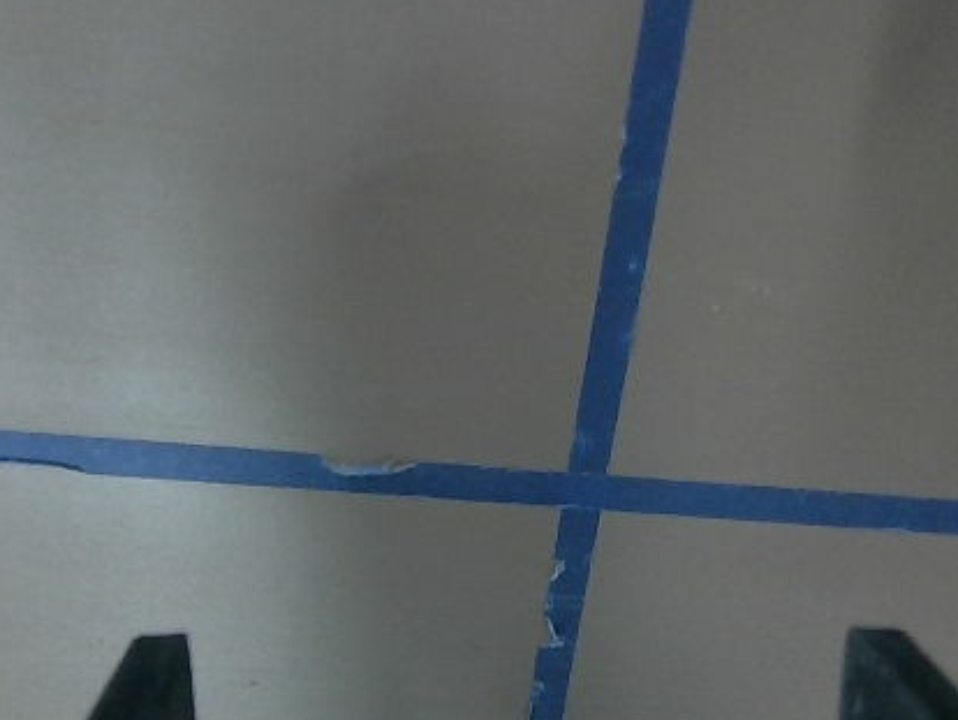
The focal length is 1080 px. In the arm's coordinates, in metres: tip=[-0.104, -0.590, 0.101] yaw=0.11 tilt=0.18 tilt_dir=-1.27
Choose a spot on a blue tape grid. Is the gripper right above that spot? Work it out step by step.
Blue tape grid: at (605, 494)
Going straight down, the gripper lands at: (479, 399)
Offset right in the image: about 0.029 m
Offset up in the image: about -0.026 m
Image right, in the arm's axes = (cos(yaw), sin(yaw)) = (cos(0.11), sin(0.11)) = (0.994, 0.110)
Image up, in the arm's axes = (-sin(yaw), cos(yaw)) = (-0.110, 0.994)
Move = offset right * image right + offset up * image up = 0.029 * (0.994, 0.110) + (-0.026) * (-0.110, 0.994) = (0.032, -0.023) m
New position = tip + move = (-0.104, -0.590) + (0.032, -0.023) = (-0.072, -0.613) m
Distance to move = sqrt(0.032^2 + (-0.023)^2) = 0.039 m
Lined up (within 0.02 m)? 0.039 >= 0.02, so no
